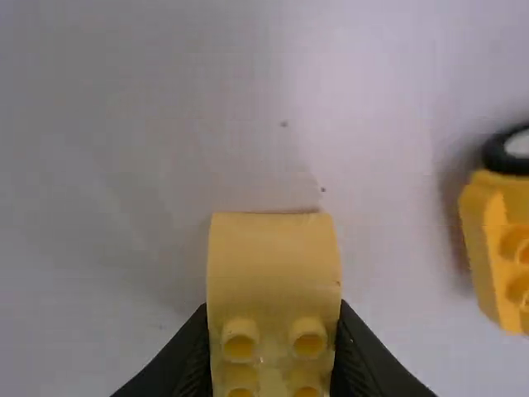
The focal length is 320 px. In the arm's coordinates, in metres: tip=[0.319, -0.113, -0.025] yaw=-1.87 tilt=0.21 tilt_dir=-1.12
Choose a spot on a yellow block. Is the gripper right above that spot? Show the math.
Yellow block: at (273, 265)
Going straight down, the gripper lands at: (273, 318)
Offset right in the image ≈ -0.003 m
Offset up in the image ≈ 0.025 m
Image right, in the arm's axes = (cos(yaw), sin(yaw)) = (cos(-1.87), sin(-1.87)) = (-0.295, -0.956)
Image up, in the arm's axes = (-sin(yaw), cos(yaw)) = (0.956, -0.295)
Move = offset right × image right + offset up × image up = -0.003 × (-0.295, -0.956) + 0.025 × (0.956, -0.295) = (0.025, -0.005) m
Target = tip + move = (0.319, -0.113) + (0.025, -0.005) = (0.344, -0.118) m
Length of the move = √(0.025² + (-0.005)²) = 0.025 m
Lined up (within 0.02 m)? 0.025 ≥ 0.02, so no
